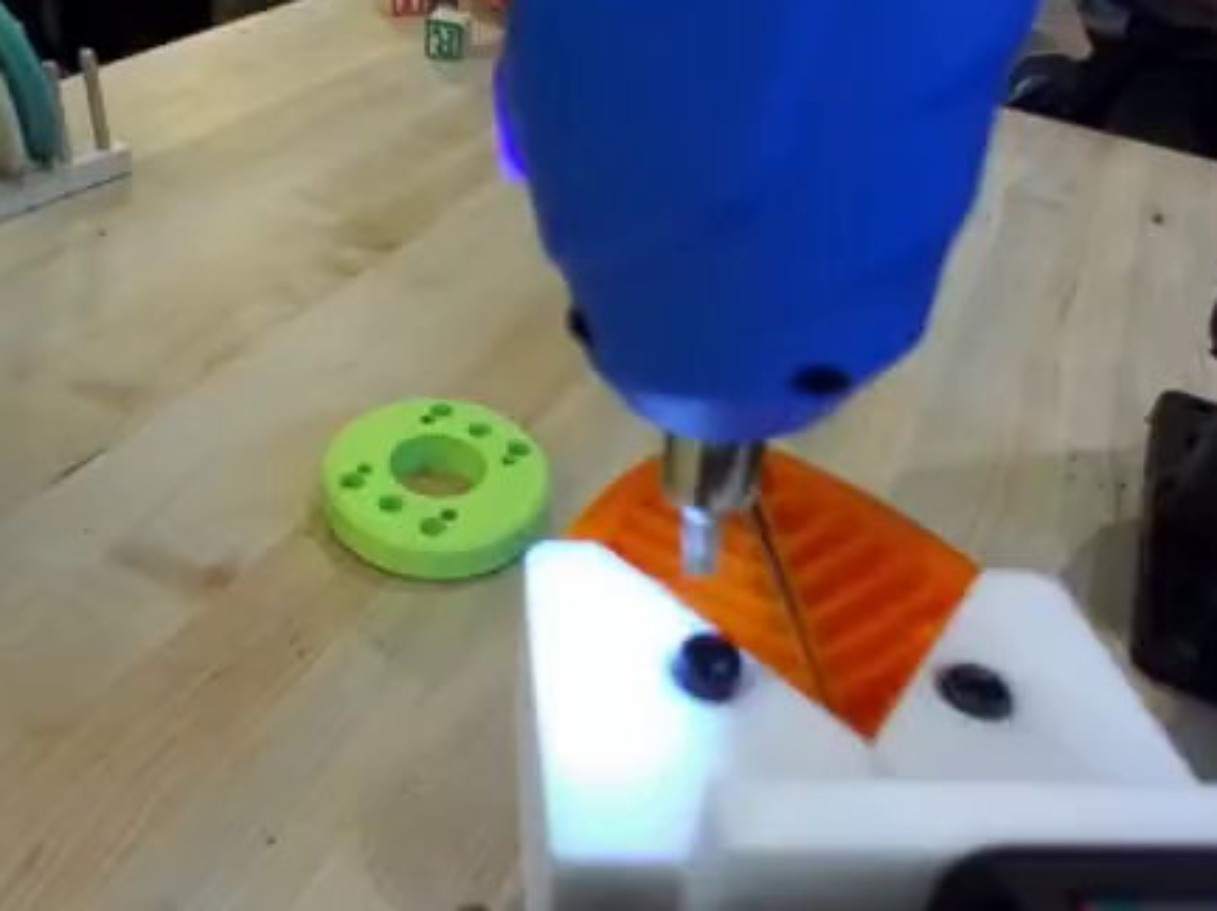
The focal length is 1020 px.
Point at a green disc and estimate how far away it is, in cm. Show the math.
Pixel: (431, 462)
Edges: (324, 489), (546, 489)
Apparent size = 546 − 324 = 222 px
Physical size ≈ 8.4 cm
Depth = focal length × physical size / apparent size = 1020 × 8.4 / 222 = 38.6 cm
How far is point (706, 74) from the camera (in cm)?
8.5
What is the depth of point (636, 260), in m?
0.098
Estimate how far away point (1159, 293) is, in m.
0.607
